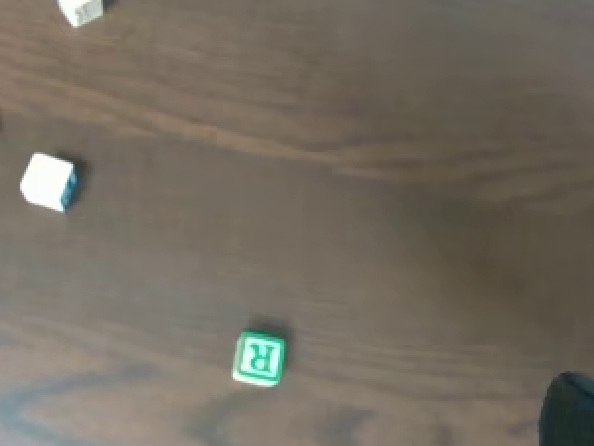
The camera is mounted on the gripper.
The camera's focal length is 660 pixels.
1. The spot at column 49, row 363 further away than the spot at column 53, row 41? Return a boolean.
False
